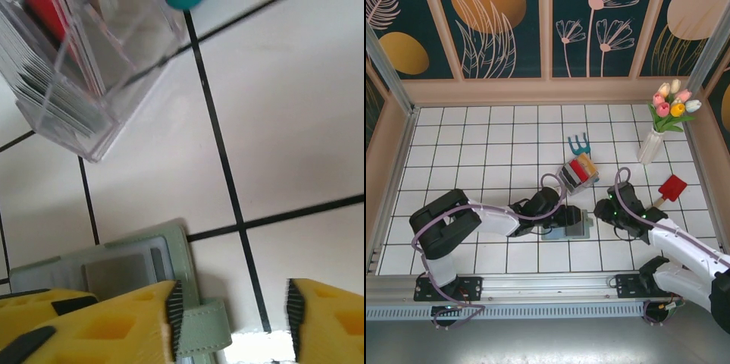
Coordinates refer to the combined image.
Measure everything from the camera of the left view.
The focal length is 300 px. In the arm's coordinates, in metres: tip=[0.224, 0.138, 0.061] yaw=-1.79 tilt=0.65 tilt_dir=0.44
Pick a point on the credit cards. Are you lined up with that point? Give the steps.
Credit cards: pixel (39, 81)
Going straight down, the gripper lands at: (282, 261)
Offset right in the image ≈ -0.093 m
Offset up in the image ≈ 0.085 m
Image right, in the arm's axes = (cos(yaw), sin(yaw)) = (cos(-1.79), sin(-1.79)) = (-0.217, -0.976)
Image up, in the arm's axes = (-sin(yaw), cos(yaw)) = (0.976, -0.217)
Move = offset right × image right + offset up × image up = -0.093 × (-0.217, -0.976) + 0.085 × (0.976, -0.217) = (0.103, 0.072) m
New position = tip + move = (0.224, 0.138) + (0.103, 0.072) = (0.327, 0.210) m
Length of the move = √(0.103² + 0.072²) = 0.126 m
Lined up (within 0.02 m)? 0.126 ≥ 0.02, so no
